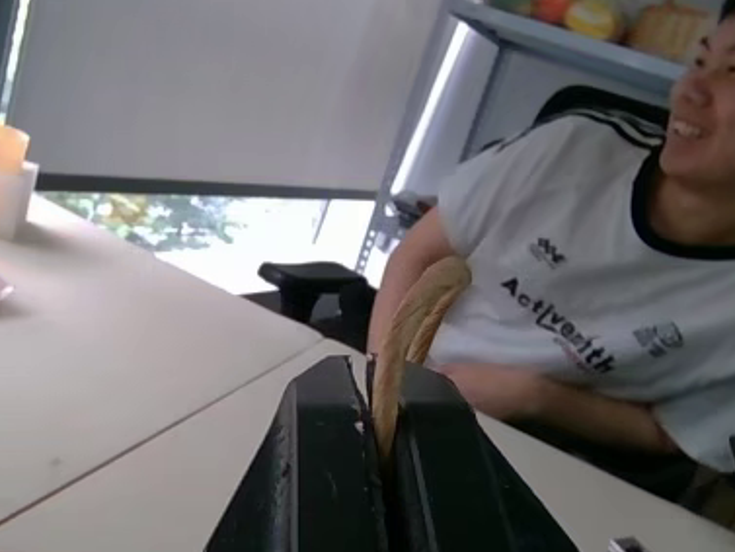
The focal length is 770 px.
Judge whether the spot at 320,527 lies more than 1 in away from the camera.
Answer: yes
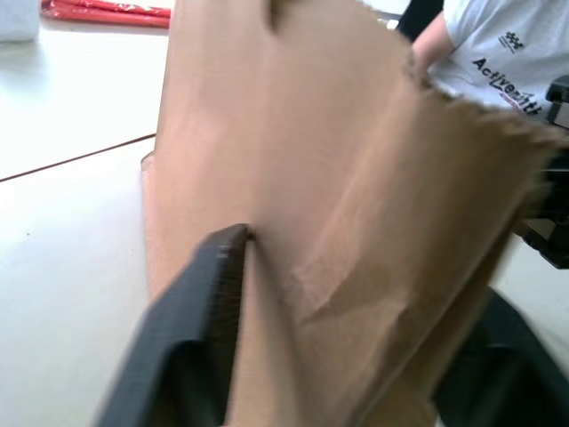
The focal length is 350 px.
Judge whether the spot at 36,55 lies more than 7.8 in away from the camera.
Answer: yes
